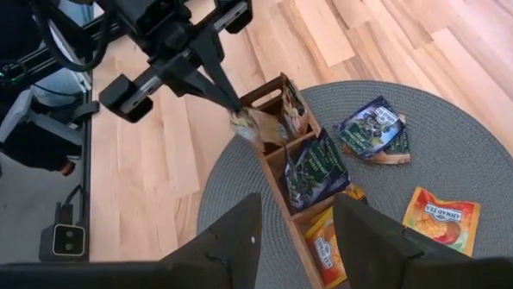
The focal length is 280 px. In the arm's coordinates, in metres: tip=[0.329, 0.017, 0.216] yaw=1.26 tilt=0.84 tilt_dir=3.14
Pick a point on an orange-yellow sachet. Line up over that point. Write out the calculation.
Orange-yellow sachet: pixel (328, 246)
Spot straight below the gripper: (348, 255)
Offset right in the image ≈ -0.017 m
Offset up in the image ≈ 0.006 m
Image right, in the arm's axes = (cos(yaw), sin(yaw)) = (cos(1.26), sin(1.26)) = (0.306, 0.952)
Image up, in the arm's axes = (-sin(yaw), cos(yaw)) = (-0.952, 0.306)
Move = offset right × image right + offset up × image up = -0.017 × (0.306, 0.952) + 0.006 × (-0.952, 0.306) = (-0.011, -0.014) m
Goal = tip + move = (0.329, 0.017) + (-0.011, -0.014) = (0.318, 0.003) m
Length of the move = √((-0.011)² + (-0.014)²) = 0.018 m
Lined up before the move (within 0.02 m)? 0.018 < 0.02, so yes
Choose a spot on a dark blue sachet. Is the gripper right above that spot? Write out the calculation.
Dark blue sachet: pixel (371, 126)
Spot straight below the gripper: (348, 255)
Offset right in the image ≈ 0.042 m
Offset up in the image ≈ 0.145 m
Image right, in the arm's axes = (cos(yaw), sin(yaw)) = (cos(1.26), sin(1.26)) = (0.306, 0.952)
Image up, in the arm's axes = (-sin(yaw), cos(yaw)) = (-0.952, 0.306)
Move = offset right × image right + offset up × image up = 0.042 × (0.306, 0.952) + 0.145 × (-0.952, 0.306) = (-0.125, 0.084) m
Goal = tip + move = (0.329, 0.017) + (-0.125, 0.084) = (0.204, 0.101) m
Length of the move = √((-0.125)² + 0.084²) = 0.151 m
Lined up (within 0.02 m)? 0.151 ≥ 0.02, so no
